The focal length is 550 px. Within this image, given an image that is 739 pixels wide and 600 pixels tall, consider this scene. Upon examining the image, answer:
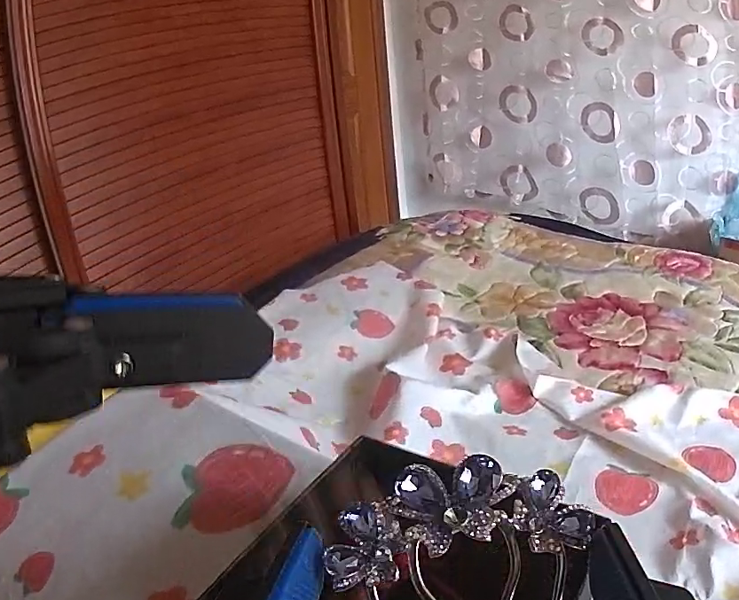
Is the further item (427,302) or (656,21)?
(656,21)

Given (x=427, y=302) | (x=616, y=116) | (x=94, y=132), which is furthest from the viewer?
(x=616, y=116)

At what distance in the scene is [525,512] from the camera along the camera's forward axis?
11.4 centimetres

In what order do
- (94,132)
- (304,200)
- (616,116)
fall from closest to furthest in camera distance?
(94,132) < (304,200) < (616,116)

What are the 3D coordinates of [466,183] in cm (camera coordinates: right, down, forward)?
(38.8, -49.5, 222.7)

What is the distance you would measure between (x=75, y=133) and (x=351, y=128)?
713mm

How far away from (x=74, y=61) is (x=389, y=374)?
758 mm

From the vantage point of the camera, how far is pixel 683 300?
0.99 meters

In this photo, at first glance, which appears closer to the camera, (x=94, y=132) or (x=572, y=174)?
(x=94, y=132)

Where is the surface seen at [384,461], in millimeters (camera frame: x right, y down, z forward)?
(6, 76, 251)

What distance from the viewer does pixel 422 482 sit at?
0.12 meters

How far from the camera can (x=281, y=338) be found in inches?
36.12

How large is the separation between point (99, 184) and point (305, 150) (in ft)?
1.72

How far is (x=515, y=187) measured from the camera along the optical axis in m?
2.10

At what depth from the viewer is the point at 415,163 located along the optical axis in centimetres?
233.9

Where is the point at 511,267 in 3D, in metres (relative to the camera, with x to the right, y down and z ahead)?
(0.316, -0.078, 1.206)

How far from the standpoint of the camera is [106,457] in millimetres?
373

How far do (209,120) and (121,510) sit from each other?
884 mm

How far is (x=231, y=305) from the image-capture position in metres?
0.14

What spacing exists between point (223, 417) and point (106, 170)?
68.4 centimetres

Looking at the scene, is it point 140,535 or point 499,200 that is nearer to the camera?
point 140,535

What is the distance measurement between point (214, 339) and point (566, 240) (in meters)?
1.27

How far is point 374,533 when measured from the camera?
114mm
